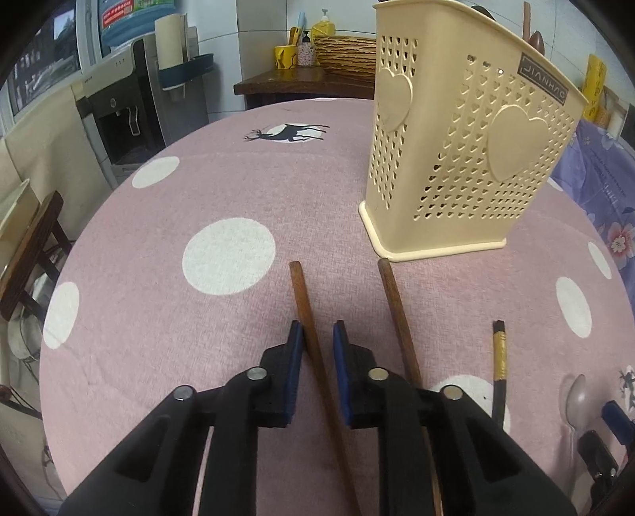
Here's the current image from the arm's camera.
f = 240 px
the spot at x=124, y=272 z distance from camera: 6 inches
the spot at x=366, y=286 distance from viewpoint: 6 inches
the spot at x=131, y=156 observed depth: 24 inches
the spot at x=189, y=164 depth from viewpoint: 10 inches
depth of the spot at x=243, y=281: 6 inches
